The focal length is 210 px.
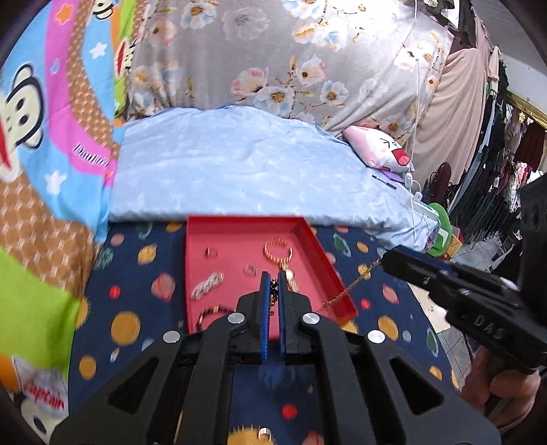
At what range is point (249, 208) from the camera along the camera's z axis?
0.45 meters

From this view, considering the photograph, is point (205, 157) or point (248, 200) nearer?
point (248, 200)

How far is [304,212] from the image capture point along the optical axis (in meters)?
0.49

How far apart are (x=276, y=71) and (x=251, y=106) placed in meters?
0.25

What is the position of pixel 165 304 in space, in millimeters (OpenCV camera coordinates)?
(-165, 125, 275)

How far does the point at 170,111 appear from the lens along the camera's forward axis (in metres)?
0.82

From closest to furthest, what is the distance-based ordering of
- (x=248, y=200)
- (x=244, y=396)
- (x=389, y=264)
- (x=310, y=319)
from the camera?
(x=310, y=319)
(x=389, y=264)
(x=244, y=396)
(x=248, y=200)

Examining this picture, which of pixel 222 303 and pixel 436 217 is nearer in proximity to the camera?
pixel 222 303

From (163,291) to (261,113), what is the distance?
3.364 ft

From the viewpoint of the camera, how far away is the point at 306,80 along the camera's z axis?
0.94 meters

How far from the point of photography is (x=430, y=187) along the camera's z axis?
1112 millimetres

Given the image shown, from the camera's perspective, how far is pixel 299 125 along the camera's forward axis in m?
1.10

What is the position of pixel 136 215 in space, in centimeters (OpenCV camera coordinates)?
(-27.5, -1.3, 36.0)

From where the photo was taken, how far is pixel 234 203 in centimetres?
45.4

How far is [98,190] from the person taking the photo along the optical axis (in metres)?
0.32

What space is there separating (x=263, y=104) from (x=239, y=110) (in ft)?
0.45

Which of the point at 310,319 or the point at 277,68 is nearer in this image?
the point at 310,319

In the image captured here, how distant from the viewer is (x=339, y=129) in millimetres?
1159

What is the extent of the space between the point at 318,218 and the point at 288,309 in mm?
437

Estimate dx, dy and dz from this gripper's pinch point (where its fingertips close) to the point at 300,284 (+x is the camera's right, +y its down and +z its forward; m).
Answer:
(0.049, 0.077, 0.239)

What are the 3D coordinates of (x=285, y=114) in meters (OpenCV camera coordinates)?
(0.071, -0.620, 1.102)

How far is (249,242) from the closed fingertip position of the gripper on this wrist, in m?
0.29

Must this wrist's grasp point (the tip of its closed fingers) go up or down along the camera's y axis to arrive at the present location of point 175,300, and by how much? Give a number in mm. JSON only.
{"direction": "down", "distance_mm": 85}

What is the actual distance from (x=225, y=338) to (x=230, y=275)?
11.51 inches

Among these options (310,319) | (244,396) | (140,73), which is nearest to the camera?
(310,319)

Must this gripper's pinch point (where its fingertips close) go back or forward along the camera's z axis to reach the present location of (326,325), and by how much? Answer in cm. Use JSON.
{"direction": "back", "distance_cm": 5.9}

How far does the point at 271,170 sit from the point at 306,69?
0.72m
